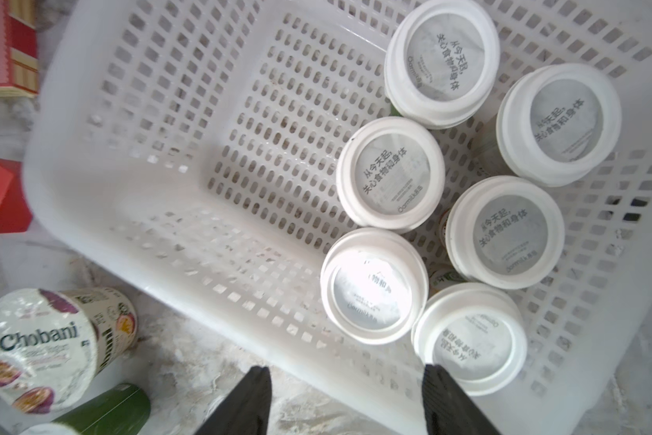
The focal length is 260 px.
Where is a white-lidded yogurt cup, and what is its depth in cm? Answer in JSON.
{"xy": [372, 280], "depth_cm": 17.0}
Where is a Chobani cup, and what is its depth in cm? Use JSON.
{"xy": [52, 338], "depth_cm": 21.0}
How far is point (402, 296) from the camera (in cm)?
16.8
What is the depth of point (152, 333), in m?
0.263
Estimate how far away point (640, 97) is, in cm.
16.4
